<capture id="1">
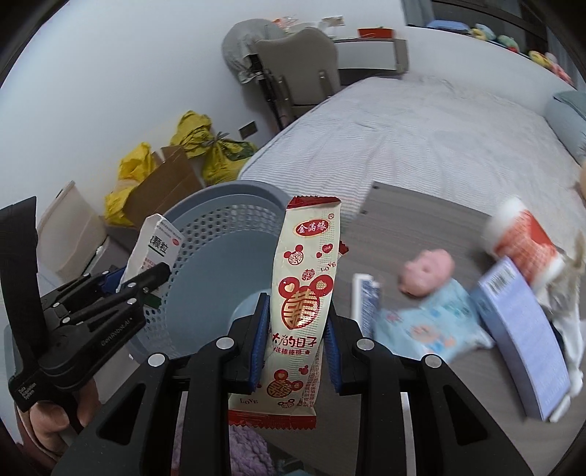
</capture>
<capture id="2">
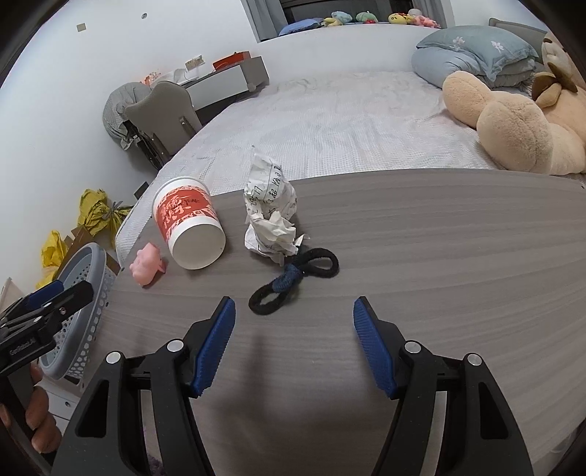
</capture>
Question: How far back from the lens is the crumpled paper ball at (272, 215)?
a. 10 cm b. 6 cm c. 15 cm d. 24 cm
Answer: c.

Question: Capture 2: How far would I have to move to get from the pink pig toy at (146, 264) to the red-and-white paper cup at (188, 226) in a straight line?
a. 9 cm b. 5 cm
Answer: a.

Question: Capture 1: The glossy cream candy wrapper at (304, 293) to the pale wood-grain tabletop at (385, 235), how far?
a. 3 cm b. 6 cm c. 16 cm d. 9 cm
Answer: c.

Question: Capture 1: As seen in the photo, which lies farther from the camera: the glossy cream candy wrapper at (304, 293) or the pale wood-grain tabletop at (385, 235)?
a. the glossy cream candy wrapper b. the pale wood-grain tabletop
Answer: b.

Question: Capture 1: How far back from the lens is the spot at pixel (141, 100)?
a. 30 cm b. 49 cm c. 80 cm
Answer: c.

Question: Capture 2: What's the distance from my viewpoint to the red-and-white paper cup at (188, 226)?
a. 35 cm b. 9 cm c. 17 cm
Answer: c.

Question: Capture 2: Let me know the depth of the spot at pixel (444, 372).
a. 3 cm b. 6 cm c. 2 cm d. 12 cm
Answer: b.

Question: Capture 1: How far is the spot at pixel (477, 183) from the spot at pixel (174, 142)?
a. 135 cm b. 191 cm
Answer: a.

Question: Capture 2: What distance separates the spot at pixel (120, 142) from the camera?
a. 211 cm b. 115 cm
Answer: b.

